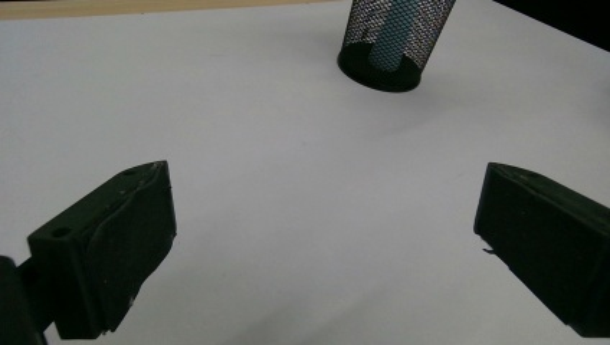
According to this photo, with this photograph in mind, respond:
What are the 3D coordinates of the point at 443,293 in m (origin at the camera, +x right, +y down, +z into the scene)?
(0.069, 0.060, 0.154)

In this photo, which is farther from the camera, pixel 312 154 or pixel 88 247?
pixel 312 154

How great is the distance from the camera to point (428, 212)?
0.19m

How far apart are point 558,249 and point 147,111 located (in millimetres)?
224

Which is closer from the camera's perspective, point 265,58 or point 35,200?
point 35,200

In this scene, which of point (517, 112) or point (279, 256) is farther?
point (517, 112)

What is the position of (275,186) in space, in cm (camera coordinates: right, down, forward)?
(-1.7, 0.8, 18.4)

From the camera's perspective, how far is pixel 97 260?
60 mm

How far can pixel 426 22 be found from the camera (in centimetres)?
24.1

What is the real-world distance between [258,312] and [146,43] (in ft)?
0.82

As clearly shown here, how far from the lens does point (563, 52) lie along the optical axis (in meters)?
0.44

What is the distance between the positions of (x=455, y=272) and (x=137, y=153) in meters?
0.19

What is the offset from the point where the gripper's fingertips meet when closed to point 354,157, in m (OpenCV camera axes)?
(0.024, -0.012, 0.102)

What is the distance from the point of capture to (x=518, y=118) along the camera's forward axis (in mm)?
289

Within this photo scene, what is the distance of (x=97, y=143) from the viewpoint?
0.18 m

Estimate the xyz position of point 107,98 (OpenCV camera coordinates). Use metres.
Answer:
(-0.136, -0.051, 0.213)

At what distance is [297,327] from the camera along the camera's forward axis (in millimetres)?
133

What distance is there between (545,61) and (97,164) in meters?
0.51

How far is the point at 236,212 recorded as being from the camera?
16.8 cm

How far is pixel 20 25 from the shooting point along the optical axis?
25.7 centimetres

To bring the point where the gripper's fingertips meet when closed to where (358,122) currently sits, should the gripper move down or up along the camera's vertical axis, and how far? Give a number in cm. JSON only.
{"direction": "up", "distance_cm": 4.1}

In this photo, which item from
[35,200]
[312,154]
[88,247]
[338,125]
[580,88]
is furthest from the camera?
[580,88]

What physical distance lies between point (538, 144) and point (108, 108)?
0.34m

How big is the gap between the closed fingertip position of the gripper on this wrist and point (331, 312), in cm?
6.7

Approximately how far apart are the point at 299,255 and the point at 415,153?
12.3cm

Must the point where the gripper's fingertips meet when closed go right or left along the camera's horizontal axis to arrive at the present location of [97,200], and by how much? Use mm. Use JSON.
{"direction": "left", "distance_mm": 56}

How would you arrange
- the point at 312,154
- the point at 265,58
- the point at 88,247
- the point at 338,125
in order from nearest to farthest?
1. the point at 88,247
2. the point at 312,154
3. the point at 338,125
4. the point at 265,58
